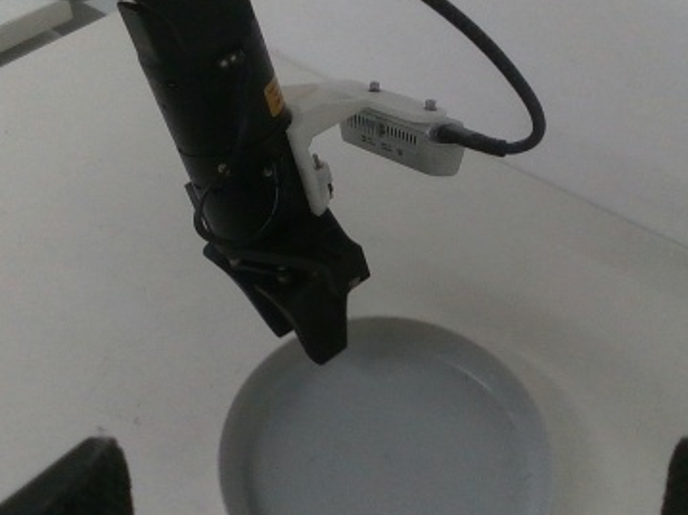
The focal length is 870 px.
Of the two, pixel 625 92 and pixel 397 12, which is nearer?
pixel 625 92

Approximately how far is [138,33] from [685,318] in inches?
16.31

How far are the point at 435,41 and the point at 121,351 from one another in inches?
13.87

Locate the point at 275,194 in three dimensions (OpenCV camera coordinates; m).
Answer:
(-0.033, -0.030, 0.412)

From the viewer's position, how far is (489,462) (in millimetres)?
504

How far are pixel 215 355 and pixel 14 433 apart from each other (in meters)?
0.126

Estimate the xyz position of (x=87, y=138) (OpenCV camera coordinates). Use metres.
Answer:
(-0.208, -0.096, 0.707)

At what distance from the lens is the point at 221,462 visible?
479 mm

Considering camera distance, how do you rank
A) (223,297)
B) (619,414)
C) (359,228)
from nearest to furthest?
1. (619,414)
2. (223,297)
3. (359,228)

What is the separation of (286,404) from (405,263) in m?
0.147

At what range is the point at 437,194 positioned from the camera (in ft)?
2.194

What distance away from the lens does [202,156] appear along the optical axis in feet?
1.300

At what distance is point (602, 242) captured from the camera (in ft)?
2.090

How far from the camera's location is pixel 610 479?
50.4 centimetres

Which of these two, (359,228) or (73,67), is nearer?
(359,228)

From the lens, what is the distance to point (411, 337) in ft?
1.836

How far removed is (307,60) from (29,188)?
28.5 cm

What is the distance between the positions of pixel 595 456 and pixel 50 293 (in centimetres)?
36.8

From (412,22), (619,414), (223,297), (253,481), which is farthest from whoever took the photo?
(412,22)

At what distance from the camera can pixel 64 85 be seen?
0.760 m

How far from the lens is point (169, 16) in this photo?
34.6 centimetres

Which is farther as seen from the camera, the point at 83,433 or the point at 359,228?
the point at 359,228

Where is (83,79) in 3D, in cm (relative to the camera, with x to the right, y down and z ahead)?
(-22.7, -15.5, 76.5)
